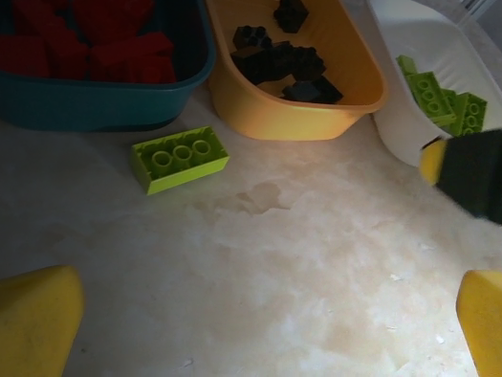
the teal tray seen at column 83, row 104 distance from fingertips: 19.2 centimeters.
